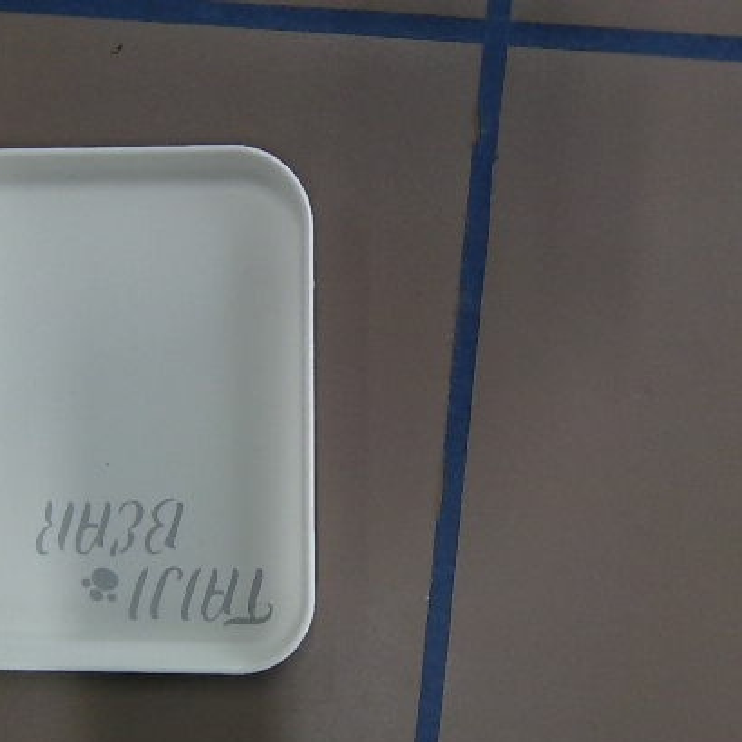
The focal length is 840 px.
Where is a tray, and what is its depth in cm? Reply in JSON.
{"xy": [37, 357], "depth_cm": 36.5}
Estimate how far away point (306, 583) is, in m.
0.363
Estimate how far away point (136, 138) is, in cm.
35.7
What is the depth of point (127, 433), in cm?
36.5
